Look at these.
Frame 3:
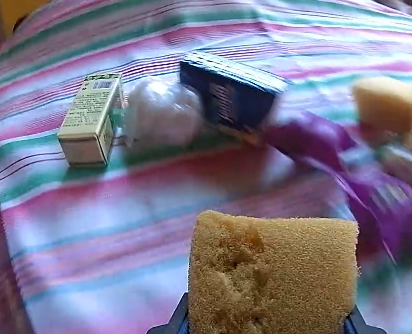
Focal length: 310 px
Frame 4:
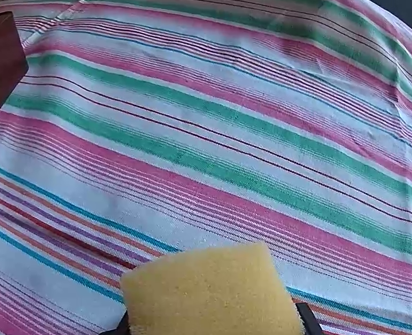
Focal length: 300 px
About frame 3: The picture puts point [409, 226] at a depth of 0.148 m.
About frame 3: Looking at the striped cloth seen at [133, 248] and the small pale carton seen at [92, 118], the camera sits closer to the striped cloth.
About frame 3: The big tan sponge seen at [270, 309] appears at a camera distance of 0.089 m.
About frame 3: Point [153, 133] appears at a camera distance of 0.209 m.
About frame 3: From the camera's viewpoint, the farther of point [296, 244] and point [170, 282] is point [170, 282].
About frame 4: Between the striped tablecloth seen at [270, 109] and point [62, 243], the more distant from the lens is the striped tablecloth seen at [270, 109].
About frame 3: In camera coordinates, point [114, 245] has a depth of 0.169 m.
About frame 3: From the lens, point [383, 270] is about 0.153 m away.
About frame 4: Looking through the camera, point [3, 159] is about 0.144 m away.
